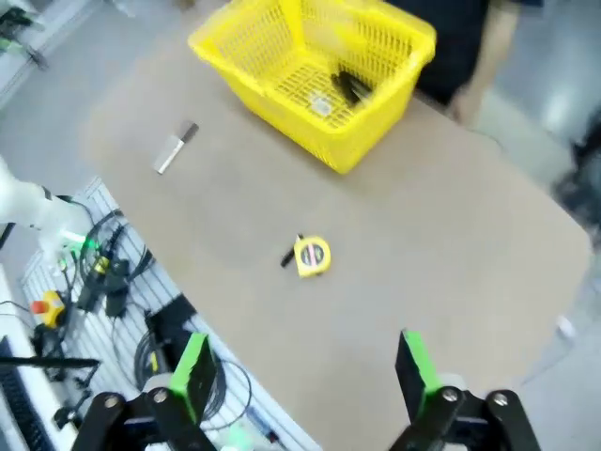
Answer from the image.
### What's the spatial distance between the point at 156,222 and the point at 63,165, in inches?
~79.8 inches.

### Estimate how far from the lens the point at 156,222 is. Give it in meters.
~0.653 meters.

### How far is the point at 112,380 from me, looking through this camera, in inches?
~27.9 inches.

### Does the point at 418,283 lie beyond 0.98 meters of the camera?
No.

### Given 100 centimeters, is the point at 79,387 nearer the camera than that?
Yes.

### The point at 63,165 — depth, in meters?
~2.013 meters.

